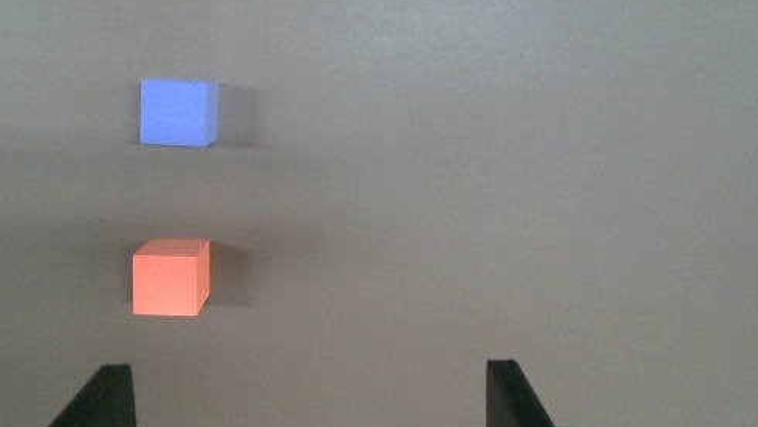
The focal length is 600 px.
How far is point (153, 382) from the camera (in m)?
0.66
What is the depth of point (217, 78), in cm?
61.0
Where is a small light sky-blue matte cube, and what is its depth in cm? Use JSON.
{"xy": [180, 109], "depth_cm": 55.3}
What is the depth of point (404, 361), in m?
0.66
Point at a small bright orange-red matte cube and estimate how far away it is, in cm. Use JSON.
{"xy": [169, 266], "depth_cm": 57.6}
